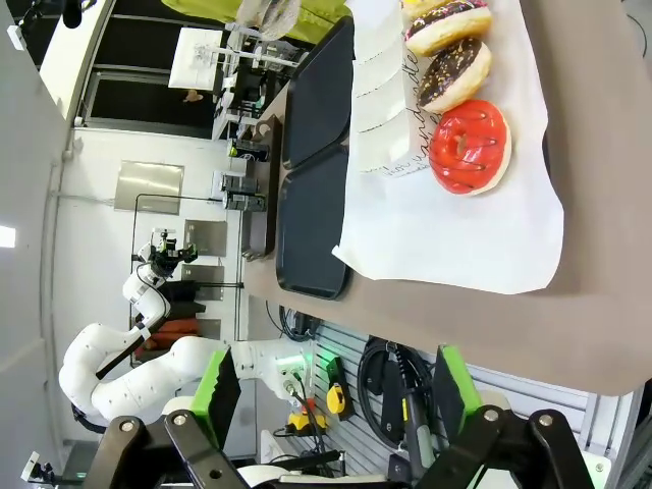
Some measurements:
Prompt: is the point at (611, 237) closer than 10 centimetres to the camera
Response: no

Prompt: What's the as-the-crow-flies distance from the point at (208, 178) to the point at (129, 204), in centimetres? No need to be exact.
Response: ~101 centimetres

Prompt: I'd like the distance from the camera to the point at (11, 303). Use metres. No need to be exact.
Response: ~2.46 metres

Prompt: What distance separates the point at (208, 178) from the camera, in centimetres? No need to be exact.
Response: ~427 centimetres

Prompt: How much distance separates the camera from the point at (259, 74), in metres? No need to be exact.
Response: ~3.06 metres

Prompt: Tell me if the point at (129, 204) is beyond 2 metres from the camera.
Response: yes

